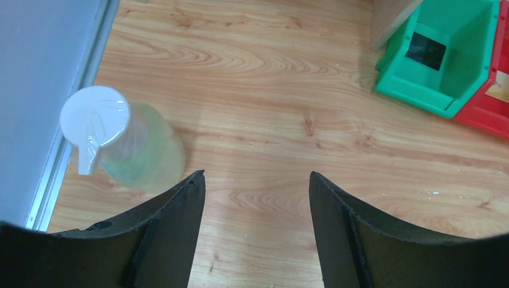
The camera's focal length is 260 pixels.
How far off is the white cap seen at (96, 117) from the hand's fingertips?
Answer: Something like 12.2 cm.
